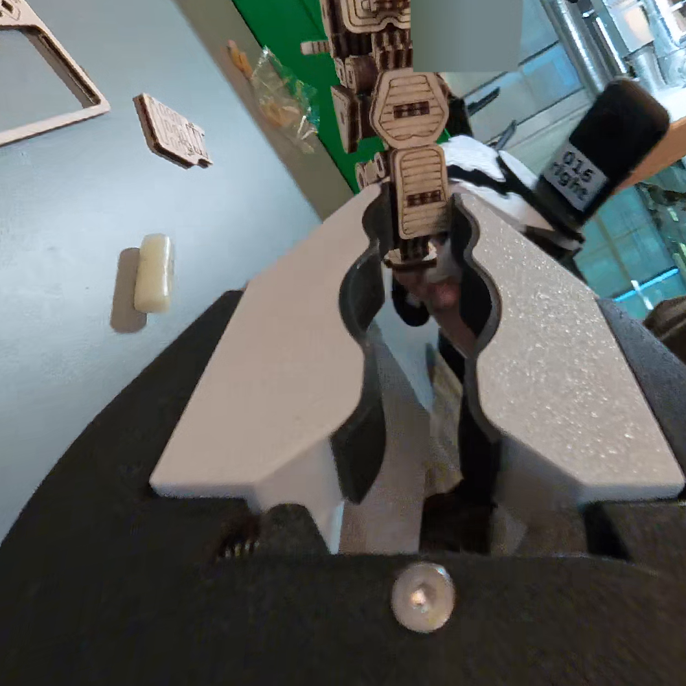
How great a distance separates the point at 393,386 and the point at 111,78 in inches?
8.37

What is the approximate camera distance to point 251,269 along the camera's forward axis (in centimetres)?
23.2

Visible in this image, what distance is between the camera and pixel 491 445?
0.073 m

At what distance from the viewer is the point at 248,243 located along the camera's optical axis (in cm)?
24.1

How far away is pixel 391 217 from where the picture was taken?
0.130 meters

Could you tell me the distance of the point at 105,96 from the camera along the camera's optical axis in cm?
19.3

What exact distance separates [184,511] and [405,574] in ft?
0.091

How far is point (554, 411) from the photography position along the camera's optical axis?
0.237ft

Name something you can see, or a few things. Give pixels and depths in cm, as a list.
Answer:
- small cream waxy block (154,271): 16.3 cm
- wooden model assembly (394,84): 11.6 cm
- smooth grey table (11,225): 13.8 cm

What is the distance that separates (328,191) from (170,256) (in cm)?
24.8

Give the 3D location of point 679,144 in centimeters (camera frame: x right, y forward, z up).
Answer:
(179.0, 237.8, 104.6)

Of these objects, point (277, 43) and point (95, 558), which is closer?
point (95, 558)

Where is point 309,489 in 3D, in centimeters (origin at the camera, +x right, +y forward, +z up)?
(-0.3, 7.3, -1.7)

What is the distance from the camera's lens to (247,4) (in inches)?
15.77

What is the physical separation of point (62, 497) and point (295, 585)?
33mm

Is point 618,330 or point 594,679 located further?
point 618,330

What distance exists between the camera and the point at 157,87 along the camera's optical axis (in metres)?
0.230
